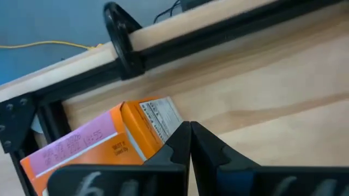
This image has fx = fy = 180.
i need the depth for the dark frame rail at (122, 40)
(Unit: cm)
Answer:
17.1 cm.
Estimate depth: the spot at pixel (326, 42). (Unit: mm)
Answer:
177 mm.
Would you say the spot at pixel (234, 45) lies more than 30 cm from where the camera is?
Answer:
Nope.
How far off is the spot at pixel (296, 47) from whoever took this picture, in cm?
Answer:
18.1 cm.
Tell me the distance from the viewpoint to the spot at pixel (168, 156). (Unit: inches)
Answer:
2.5 in.
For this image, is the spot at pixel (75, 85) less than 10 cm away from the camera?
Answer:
Nope.
